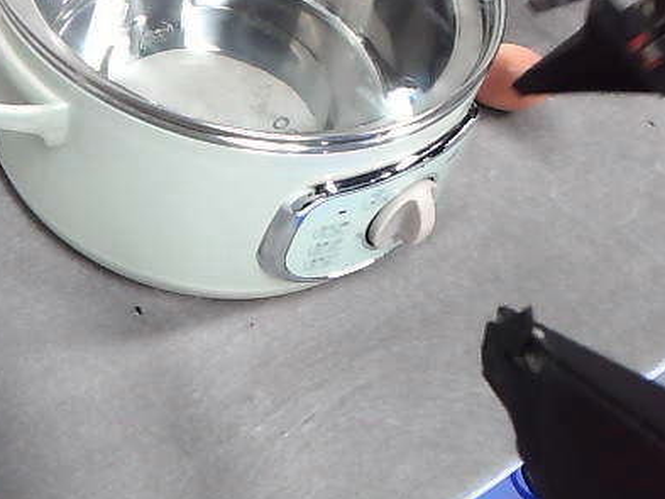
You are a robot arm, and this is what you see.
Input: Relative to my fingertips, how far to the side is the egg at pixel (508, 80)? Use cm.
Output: right by 17.5 cm
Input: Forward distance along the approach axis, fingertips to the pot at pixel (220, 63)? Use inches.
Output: 14.2 in
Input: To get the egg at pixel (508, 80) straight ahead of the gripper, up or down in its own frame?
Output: down
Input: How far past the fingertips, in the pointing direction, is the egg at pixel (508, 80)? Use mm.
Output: 365 mm
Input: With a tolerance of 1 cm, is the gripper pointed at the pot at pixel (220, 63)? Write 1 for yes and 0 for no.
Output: 0
